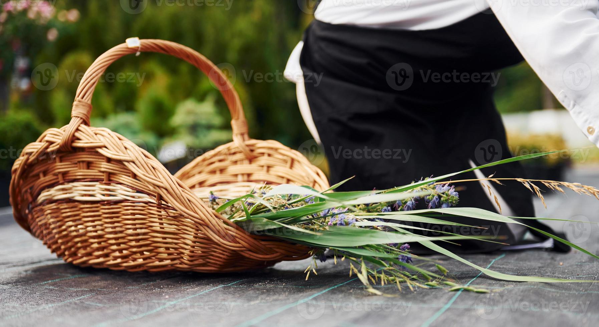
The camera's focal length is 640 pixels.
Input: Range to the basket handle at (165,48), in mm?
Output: 1099mm.
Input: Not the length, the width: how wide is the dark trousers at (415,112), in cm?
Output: 39.2cm.
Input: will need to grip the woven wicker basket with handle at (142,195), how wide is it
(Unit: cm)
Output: 46.0cm.
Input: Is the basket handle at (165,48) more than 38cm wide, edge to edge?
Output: No.
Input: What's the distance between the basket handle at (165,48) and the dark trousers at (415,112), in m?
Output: 0.452m.
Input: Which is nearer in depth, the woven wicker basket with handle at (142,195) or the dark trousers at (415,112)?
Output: The woven wicker basket with handle.
